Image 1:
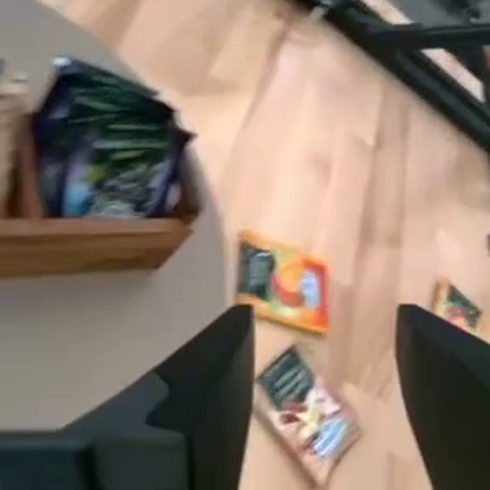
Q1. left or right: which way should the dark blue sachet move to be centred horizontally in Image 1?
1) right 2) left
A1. 1) right

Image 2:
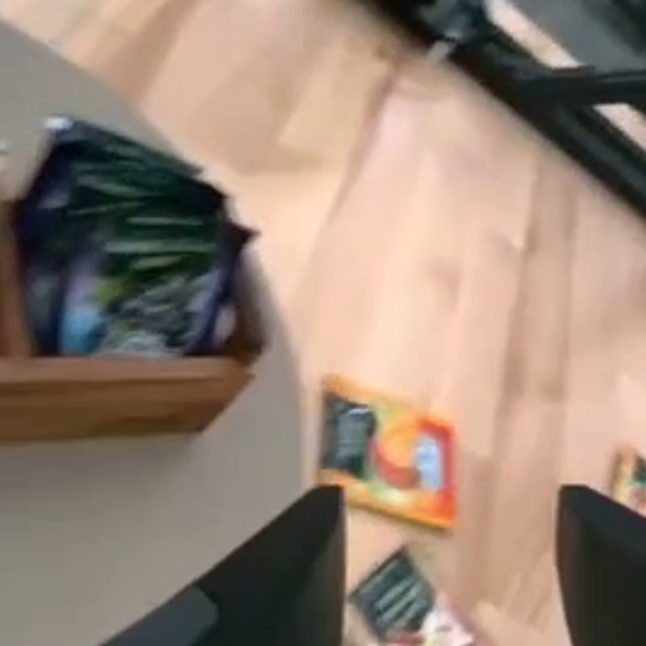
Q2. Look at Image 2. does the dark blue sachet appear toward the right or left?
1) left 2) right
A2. 1) left

